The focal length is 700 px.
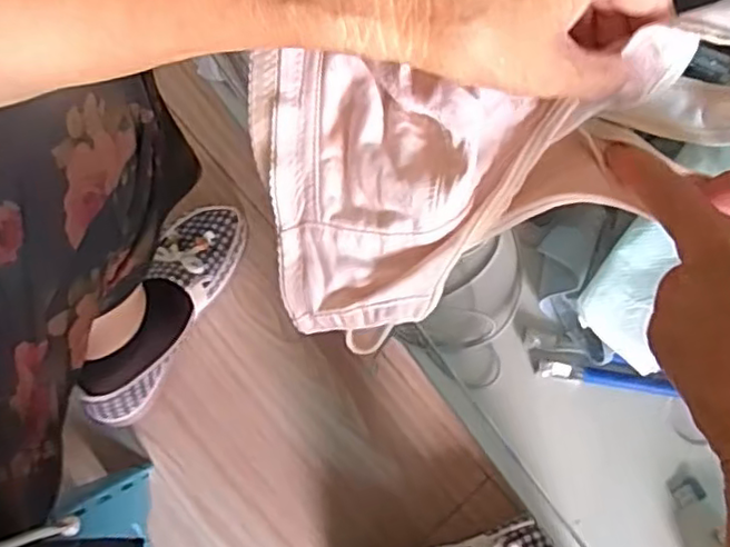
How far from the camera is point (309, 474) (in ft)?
2.428

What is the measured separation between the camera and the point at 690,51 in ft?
0.925

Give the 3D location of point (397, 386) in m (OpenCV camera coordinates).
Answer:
(0.036, 0.116, 0.744)

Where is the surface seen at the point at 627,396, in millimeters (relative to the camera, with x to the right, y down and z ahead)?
(177, 82, 470)

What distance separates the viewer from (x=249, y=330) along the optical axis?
0.770 meters

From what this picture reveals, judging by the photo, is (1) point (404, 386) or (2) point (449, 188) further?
(1) point (404, 386)

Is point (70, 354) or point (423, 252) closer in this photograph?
point (423, 252)

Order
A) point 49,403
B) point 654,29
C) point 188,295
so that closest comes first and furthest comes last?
point 654,29 → point 49,403 → point 188,295

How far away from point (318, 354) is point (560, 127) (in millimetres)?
499

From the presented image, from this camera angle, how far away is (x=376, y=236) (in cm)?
30.7

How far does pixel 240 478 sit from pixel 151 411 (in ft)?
0.374

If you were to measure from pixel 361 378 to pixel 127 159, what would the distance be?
425mm

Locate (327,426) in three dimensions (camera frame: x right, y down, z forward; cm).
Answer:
(-3.6, 15.6, 74.7)

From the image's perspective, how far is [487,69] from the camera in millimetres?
262

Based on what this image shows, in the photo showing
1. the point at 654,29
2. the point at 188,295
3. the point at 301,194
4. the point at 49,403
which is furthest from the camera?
the point at 188,295

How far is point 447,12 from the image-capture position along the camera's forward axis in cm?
24.7

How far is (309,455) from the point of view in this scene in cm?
74.3

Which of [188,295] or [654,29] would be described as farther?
[188,295]

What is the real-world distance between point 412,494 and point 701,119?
1.682 ft

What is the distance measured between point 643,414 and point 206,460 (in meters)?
0.453

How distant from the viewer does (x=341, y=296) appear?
0.318 meters

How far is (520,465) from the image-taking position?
479 mm

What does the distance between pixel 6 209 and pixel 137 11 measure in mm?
137
